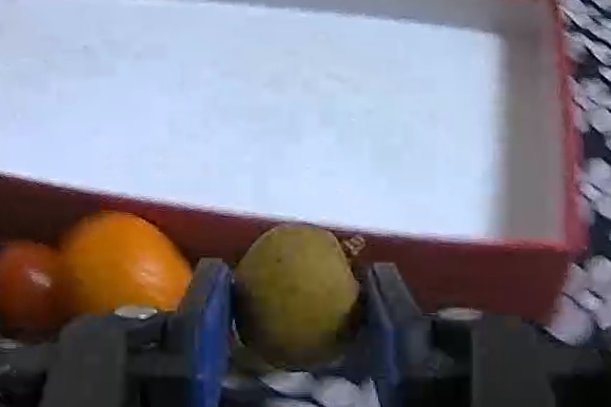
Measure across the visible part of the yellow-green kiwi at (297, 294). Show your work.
Real span ≈ 2.5 cm
Edge pixels: (297, 225), (297, 366)
Span in pixels = 366 − 225 = 141 px
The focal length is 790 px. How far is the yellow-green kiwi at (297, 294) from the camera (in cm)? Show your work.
Depth = focal length × real span / span in pixels = 790 × 2.5 / 141 = 14.0 cm
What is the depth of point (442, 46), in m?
0.357
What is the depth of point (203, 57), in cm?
35.5
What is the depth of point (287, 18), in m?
0.383
